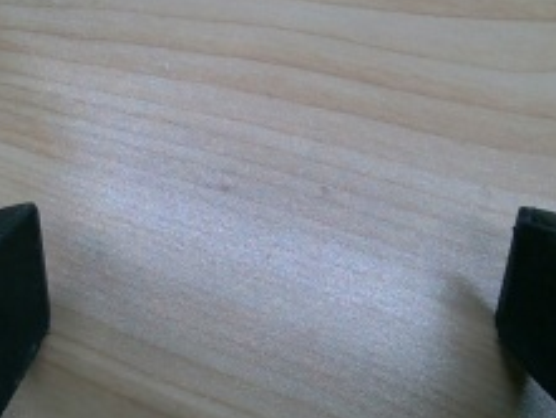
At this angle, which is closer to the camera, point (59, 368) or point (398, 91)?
point (59, 368)

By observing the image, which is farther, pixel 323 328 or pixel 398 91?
pixel 398 91

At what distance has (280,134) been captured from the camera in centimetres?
11.9

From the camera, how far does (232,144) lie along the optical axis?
0.117 metres

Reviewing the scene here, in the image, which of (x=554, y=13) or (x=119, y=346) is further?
(x=554, y=13)

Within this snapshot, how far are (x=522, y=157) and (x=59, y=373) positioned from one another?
0.103 meters

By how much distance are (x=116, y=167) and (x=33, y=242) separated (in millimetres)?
35

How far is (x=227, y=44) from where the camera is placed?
130 millimetres

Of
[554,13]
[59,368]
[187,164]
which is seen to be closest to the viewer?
[59,368]

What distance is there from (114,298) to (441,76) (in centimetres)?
8.8

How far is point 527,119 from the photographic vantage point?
0.415 feet

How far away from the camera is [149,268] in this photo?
0.337 feet

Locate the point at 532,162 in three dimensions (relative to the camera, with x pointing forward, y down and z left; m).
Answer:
(0.121, -0.010, -0.053)

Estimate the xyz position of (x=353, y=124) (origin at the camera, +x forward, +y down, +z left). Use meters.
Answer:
(0.122, -0.018, -0.016)

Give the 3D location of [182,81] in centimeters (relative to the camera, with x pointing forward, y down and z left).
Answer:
(12.4, -2.9, 2.2)

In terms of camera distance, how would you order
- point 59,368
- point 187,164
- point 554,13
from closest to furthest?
point 59,368, point 187,164, point 554,13

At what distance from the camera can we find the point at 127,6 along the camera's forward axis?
13.4cm

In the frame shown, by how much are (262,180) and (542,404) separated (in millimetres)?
65

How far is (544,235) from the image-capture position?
0.081m

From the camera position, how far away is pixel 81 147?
0.373ft

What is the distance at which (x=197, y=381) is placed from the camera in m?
0.094

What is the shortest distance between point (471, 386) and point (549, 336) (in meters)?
0.022
